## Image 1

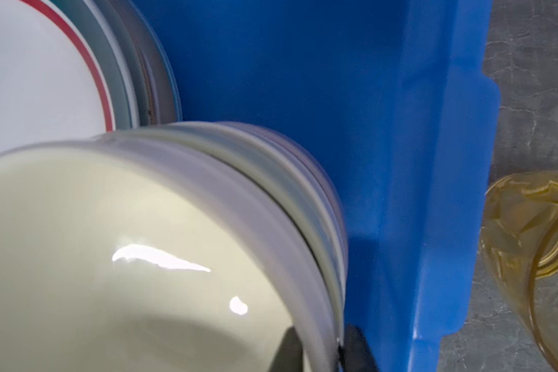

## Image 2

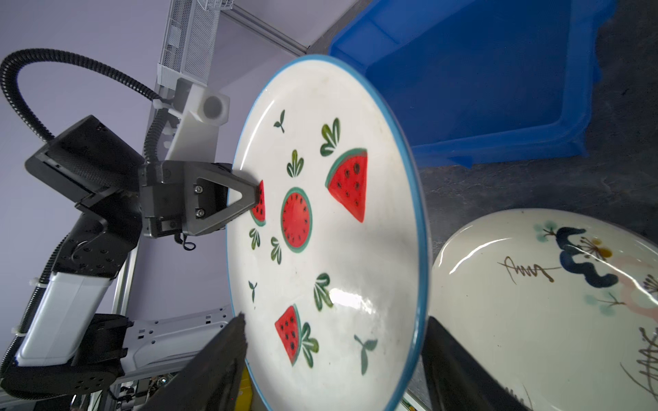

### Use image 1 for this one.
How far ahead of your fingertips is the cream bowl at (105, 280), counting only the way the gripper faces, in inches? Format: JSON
{"estimate_in": 1.0}

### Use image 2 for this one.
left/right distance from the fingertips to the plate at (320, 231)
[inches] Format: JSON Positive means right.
{"right_in": -0.2}

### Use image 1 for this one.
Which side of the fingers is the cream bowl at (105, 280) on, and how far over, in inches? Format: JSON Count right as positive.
{"right_in": -2.9}

